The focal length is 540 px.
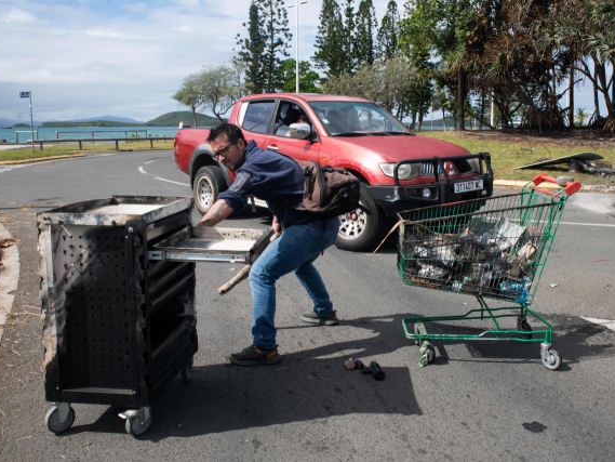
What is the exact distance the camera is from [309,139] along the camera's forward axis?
24.1ft

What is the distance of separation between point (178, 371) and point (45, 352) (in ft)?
2.61

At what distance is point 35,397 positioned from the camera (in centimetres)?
342

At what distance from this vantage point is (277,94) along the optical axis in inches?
320

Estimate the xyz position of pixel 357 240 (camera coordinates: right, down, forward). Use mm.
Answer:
(637, 124, 6965)

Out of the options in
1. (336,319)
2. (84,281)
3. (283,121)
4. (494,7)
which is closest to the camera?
(84,281)

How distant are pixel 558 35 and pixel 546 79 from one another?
213 inches

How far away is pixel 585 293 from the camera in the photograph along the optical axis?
535 centimetres

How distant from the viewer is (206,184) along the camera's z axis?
9069 mm

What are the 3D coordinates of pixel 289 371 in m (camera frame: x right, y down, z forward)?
(-0.13, 0.97, 3.76)

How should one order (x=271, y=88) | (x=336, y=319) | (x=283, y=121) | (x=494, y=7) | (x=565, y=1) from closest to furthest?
(x=336, y=319) → (x=283, y=121) → (x=565, y=1) → (x=494, y=7) → (x=271, y=88)

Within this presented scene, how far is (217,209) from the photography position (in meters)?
3.40

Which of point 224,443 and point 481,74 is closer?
point 224,443

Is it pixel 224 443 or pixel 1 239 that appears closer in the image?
pixel 224 443

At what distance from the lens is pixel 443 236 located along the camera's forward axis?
3859 mm

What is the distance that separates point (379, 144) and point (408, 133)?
121cm

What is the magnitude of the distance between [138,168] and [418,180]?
14.5 meters

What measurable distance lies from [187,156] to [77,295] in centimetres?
706

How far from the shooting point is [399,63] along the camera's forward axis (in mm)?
59468

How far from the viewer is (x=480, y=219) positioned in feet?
12.7

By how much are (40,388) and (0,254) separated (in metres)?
4.00

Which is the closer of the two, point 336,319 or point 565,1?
point 336,319

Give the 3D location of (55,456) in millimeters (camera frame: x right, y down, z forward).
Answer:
(-1302, 1163, 2835)
